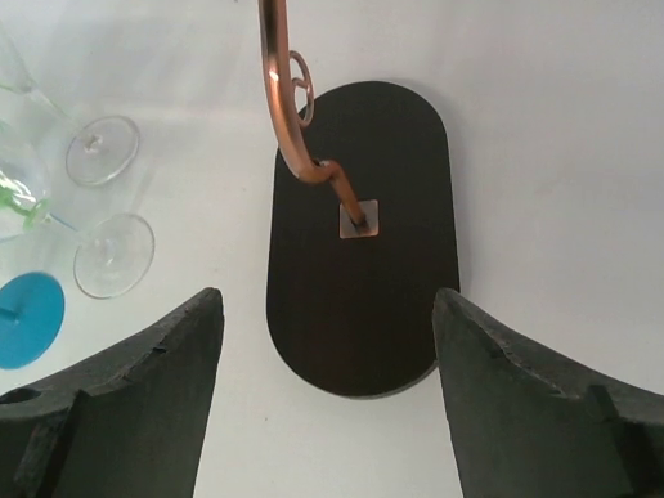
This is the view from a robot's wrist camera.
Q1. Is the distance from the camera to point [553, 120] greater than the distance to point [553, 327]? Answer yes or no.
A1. yes

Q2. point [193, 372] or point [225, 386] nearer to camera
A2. point [193, 372]

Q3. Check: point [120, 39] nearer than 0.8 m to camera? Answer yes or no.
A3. yes

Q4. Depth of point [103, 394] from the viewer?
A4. 0.076 m

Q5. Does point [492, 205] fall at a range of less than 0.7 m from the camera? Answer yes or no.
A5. yes

